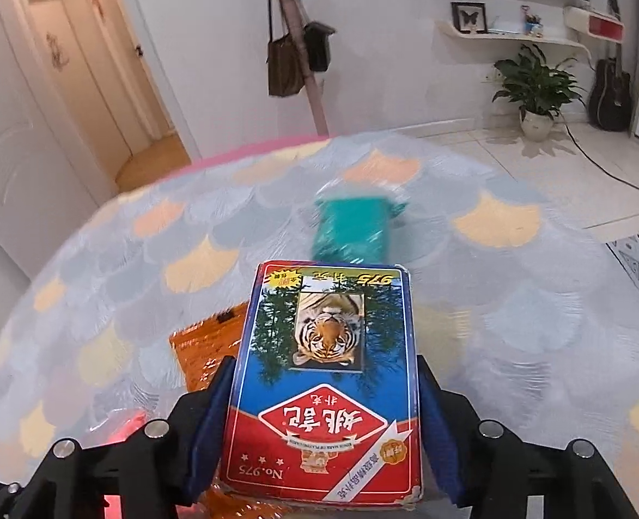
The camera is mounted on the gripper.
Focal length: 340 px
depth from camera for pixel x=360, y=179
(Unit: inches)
9.3

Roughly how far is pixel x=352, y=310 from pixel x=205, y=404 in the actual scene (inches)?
2.3

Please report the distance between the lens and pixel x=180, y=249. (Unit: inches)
9.3

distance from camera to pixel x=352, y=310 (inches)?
4.5

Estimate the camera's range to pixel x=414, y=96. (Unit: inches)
60.7

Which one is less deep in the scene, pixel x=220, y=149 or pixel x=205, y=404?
pixel x=205, y=404

